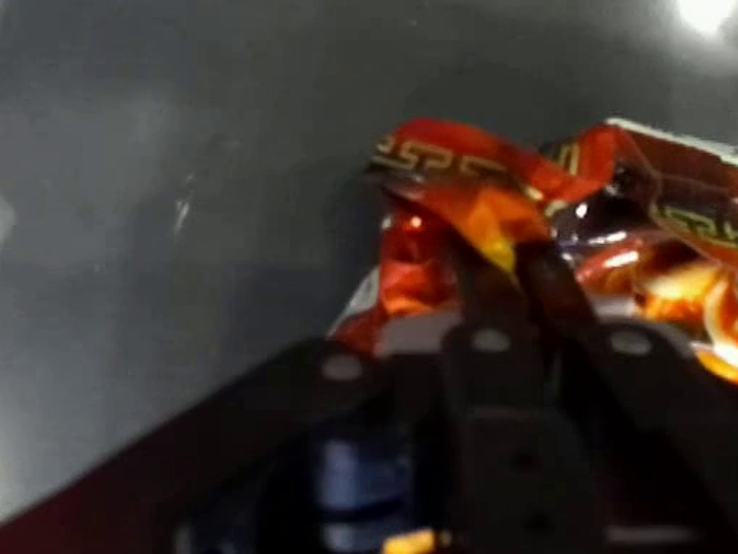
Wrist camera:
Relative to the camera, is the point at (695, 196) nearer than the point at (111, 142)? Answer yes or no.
Yes
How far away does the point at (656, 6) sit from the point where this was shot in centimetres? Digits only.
24.5
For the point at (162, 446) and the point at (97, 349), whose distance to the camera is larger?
point at (97, 349)
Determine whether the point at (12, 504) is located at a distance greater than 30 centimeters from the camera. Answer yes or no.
No
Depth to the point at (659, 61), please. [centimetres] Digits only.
25.1
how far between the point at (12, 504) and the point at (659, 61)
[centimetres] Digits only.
18.0
